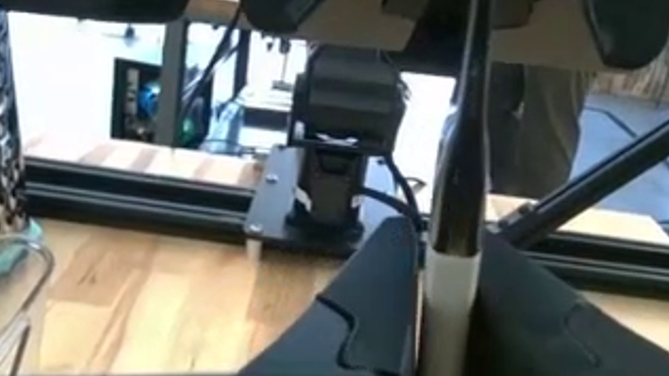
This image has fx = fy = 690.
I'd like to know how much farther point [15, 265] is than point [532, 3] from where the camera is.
About 14.7in further away.

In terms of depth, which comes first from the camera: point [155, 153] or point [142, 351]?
Point [142, 351] is closest.

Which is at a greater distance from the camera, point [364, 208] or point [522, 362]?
Point [364, 208], it's more distant.

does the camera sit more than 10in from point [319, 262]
Yes

